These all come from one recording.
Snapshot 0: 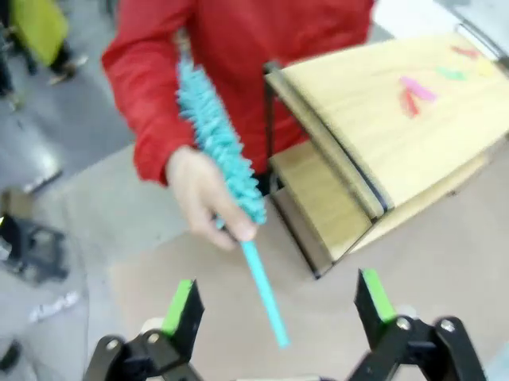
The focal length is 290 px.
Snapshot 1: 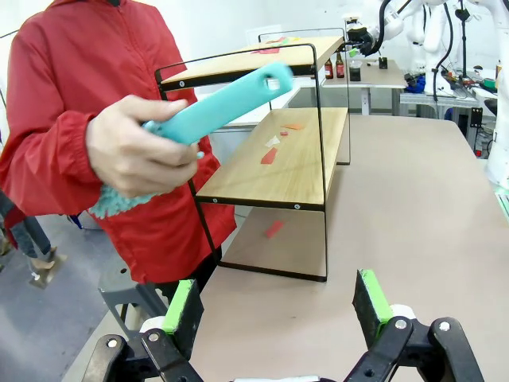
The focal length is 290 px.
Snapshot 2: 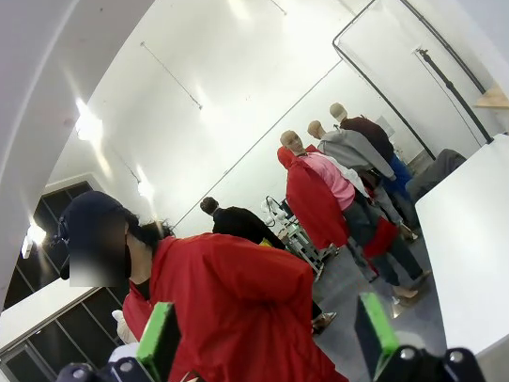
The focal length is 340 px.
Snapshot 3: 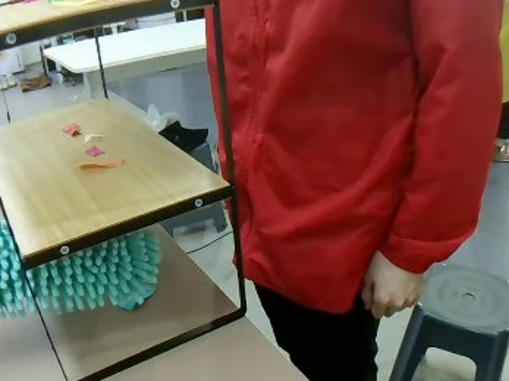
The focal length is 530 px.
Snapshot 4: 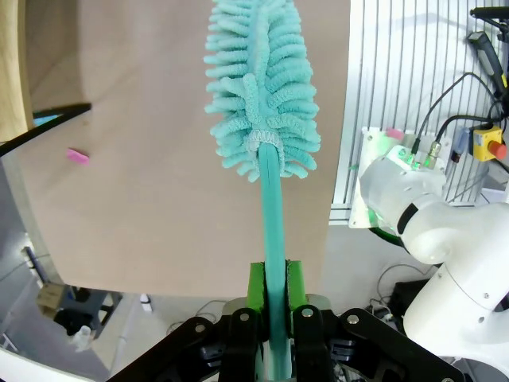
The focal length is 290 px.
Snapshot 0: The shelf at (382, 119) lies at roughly 275 millimeters from the camera.
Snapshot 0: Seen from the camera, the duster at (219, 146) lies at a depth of 330 millimeters.
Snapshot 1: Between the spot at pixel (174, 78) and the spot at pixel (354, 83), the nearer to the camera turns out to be the spot at pixel (174, 78).
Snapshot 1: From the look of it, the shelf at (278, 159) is 497 millimeters from the camera.
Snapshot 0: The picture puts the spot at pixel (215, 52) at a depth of 478 millimeters.
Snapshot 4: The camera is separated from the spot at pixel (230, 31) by 144 millimeters.
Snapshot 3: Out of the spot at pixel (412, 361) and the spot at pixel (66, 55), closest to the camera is the spot at pixel (412, 361).
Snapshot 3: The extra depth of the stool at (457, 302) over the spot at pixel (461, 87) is 723 millimeters.
